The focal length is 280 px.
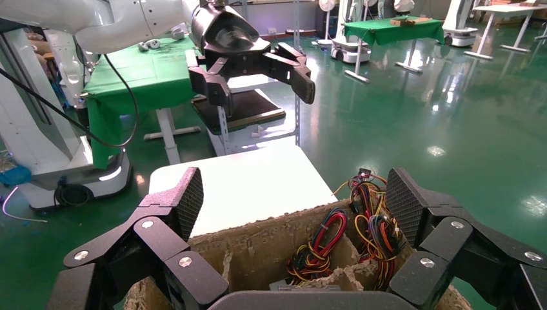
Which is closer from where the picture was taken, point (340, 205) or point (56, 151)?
point (340, 205)

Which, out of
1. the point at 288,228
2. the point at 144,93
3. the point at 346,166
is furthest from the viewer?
the point at 346,166

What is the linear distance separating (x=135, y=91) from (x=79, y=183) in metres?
0.890

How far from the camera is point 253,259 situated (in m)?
0.471

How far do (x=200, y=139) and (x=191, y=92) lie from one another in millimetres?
1158

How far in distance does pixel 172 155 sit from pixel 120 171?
1.750 ft

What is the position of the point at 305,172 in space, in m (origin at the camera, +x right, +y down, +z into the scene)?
(0.110, 0.054, 1.038)

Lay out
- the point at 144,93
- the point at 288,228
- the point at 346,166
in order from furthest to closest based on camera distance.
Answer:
the point at 346,166
the point at 144,93
the point at 288,228

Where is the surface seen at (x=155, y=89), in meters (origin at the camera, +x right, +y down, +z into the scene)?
(-0.550, -0.315, 1.289)

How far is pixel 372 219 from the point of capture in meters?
0.404

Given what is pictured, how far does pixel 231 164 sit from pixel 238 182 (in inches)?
4.57

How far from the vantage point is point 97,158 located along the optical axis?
1.298 meters

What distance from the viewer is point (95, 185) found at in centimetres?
177.5

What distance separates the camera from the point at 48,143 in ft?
5.244

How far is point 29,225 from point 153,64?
1.240 meters

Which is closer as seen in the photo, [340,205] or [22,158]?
[340,205]

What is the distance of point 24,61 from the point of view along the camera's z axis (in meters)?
1.422

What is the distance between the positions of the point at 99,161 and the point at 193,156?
97.2 cm

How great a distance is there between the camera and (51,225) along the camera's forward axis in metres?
1.680

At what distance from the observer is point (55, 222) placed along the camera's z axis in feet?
5.573

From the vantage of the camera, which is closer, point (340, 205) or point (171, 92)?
point (340, 205)

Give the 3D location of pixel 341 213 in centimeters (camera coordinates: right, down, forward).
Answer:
(10.8, 9.0, 45.8)

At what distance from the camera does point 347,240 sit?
0.434 metres
